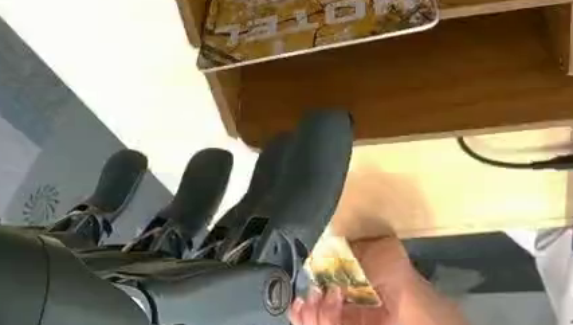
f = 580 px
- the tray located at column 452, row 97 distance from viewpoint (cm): 18.3
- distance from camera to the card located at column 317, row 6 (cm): 14.3
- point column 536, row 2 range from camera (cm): 15.9
